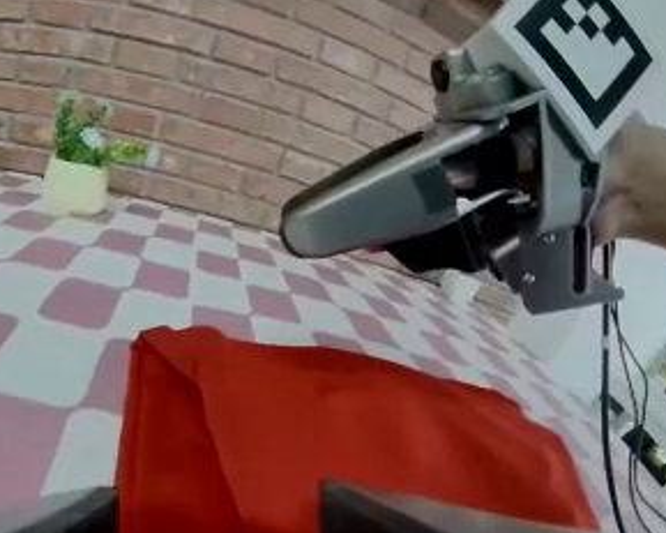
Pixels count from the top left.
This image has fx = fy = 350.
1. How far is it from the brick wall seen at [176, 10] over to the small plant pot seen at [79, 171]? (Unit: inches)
Just about 14.4 inches.
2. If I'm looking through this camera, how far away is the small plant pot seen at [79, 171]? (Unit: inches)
Roughly 16.2 inches.
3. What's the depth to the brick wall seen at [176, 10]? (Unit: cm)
Somewhere near 53.1 centimeters.
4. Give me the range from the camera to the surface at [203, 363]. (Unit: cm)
About 21.4 centimeters from the camera.
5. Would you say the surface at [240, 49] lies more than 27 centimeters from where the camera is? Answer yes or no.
Yes.
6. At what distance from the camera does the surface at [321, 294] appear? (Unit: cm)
52.0 centimeters.
